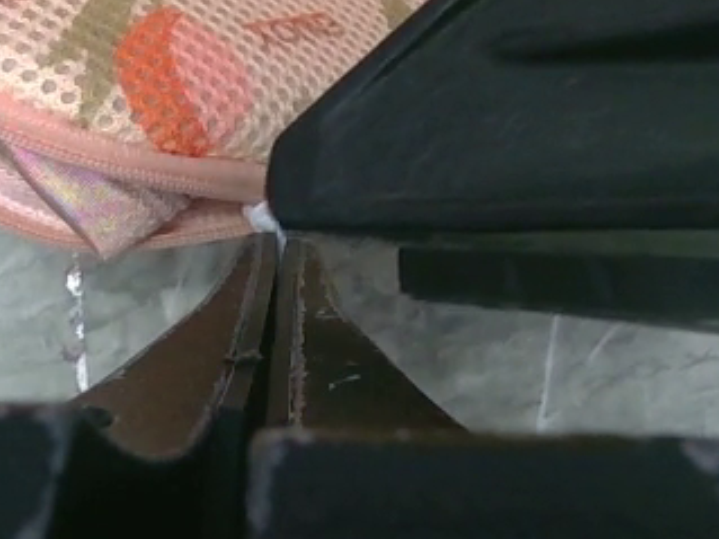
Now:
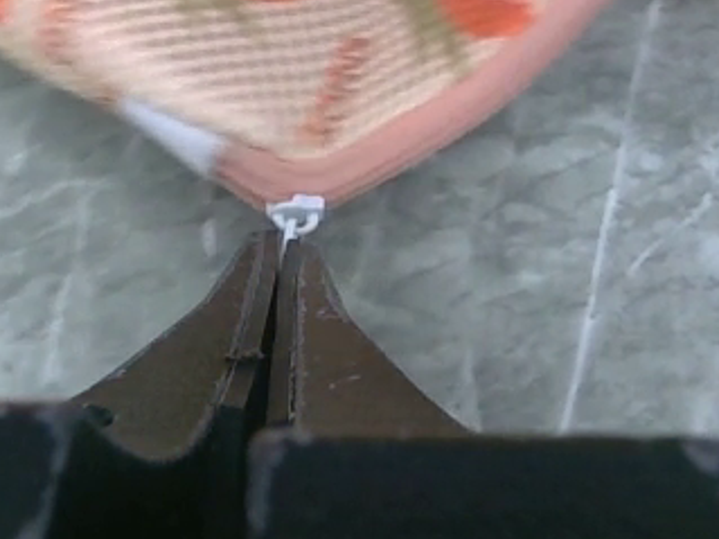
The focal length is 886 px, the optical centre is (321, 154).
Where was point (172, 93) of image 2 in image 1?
moved
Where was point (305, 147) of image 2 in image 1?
moved
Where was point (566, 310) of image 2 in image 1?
[516, 411]
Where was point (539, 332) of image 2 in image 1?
hidden
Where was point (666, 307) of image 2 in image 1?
[634, 395]
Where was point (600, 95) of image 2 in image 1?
hidden
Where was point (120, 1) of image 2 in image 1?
moved
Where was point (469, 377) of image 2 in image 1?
hidden
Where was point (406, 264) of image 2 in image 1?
hidden
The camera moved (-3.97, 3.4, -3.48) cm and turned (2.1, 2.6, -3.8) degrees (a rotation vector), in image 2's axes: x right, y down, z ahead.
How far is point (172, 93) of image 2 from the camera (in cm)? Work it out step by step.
Same point in image 1: it moved, so can't triangulate
Depth by eye ≈ 16.9 cm
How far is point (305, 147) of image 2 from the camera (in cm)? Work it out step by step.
Same point in image 1: it moved, so can't triangulate
Depth by eye ≈ 16.7 cm
